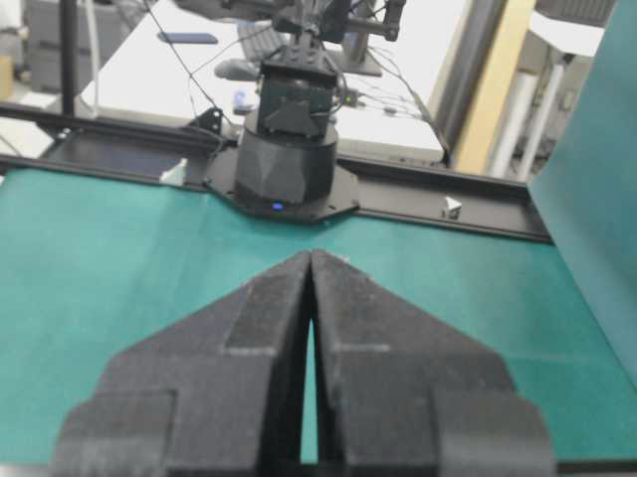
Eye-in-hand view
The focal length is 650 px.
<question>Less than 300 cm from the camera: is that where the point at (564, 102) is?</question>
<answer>yes</answer>
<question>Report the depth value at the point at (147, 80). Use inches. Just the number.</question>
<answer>42.8</answer>
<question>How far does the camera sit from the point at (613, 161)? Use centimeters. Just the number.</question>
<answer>72.2</answer>
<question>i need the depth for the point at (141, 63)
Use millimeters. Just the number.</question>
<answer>1154</answer>
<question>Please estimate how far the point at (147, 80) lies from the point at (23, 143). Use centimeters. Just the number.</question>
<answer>30.9</answer>
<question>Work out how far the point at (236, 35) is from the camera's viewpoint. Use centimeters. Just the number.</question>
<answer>142.0</answer>
